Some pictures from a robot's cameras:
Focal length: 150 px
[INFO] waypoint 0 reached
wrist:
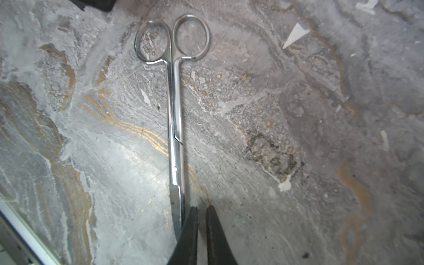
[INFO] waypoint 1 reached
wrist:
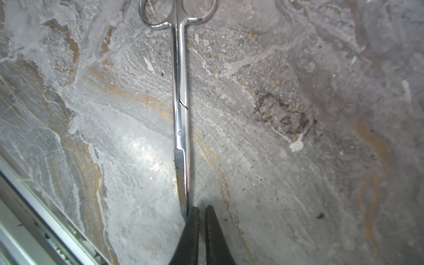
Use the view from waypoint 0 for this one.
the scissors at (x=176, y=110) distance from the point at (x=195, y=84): 0.022 meters
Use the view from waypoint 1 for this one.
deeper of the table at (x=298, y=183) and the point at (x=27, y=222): the point at (x=27, y=222)
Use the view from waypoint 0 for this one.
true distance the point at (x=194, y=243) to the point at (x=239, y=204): 0.043 meters
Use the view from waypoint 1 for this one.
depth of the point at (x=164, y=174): 0.103 meters
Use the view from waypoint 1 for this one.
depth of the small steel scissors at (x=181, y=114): 0.101 meters
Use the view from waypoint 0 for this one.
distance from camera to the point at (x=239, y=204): 0.098 meters
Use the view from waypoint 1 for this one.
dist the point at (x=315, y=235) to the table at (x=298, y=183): 0.030 meters
